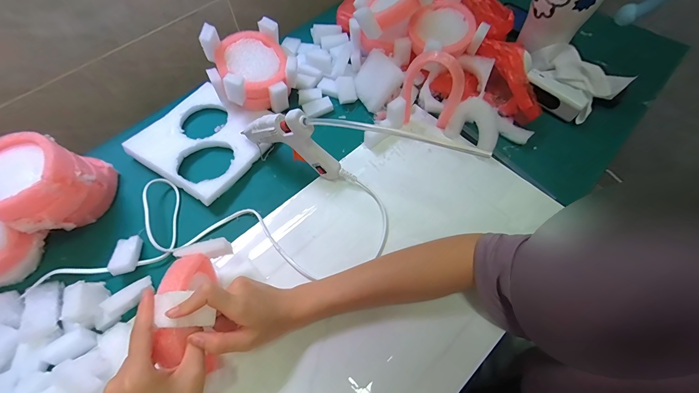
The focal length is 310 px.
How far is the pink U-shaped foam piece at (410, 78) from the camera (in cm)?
42.5
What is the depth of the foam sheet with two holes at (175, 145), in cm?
47.7
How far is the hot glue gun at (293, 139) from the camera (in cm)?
41.2
